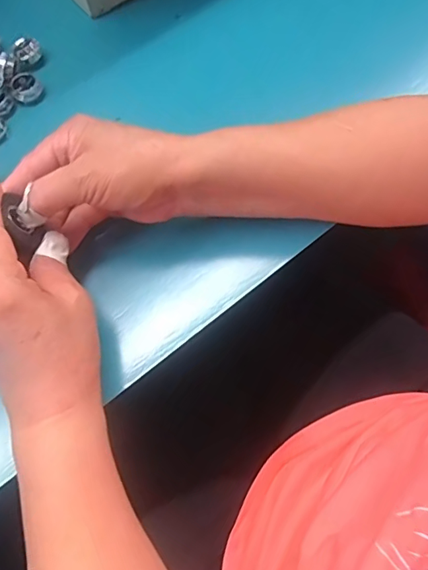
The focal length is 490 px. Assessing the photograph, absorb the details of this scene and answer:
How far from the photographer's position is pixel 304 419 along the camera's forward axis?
0.526m

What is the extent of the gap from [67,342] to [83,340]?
11 millimetres

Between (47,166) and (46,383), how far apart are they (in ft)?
0.463

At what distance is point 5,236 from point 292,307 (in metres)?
0.364

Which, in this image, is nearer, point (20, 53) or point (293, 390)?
point (20, 53)

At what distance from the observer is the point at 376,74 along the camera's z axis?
1.216 meters

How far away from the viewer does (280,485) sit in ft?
1.356

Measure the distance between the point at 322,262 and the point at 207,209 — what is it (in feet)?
1.007

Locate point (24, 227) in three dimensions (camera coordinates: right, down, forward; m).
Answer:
(-0.120, -0.036, 0.310)

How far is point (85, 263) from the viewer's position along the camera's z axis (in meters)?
0.356

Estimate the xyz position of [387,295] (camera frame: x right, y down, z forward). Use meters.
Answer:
(0.209, 0.013, 0.594)

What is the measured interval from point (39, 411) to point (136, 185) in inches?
5.42

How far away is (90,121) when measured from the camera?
0.309m

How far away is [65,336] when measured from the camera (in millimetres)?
273

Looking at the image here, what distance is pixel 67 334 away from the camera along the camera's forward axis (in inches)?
10.80

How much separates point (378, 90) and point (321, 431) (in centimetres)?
110.5

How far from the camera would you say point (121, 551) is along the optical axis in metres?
0.258

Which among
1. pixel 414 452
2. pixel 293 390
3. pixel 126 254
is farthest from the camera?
pixel 293 390

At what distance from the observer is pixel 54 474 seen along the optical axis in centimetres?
26.0

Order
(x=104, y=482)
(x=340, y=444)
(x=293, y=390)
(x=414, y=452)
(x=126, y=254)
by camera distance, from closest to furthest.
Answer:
(x=104, y=482) → (x=414, y=452) → (x=126, y=254) → (x=340, y=444) → (x=293, y=390)

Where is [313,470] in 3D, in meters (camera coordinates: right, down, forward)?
(0.081, 0.152, 0.408)

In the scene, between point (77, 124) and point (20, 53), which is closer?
point (77, 124)
